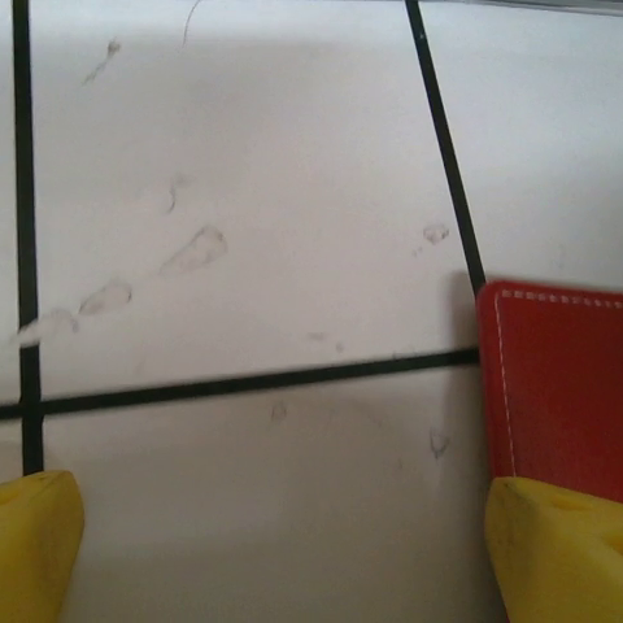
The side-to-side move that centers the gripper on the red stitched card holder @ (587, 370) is 7 centimeters to the right.
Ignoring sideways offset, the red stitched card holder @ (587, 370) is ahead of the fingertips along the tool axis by 3 centimeters.
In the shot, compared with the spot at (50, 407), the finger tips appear lower.
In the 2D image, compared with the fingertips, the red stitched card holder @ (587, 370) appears higher.
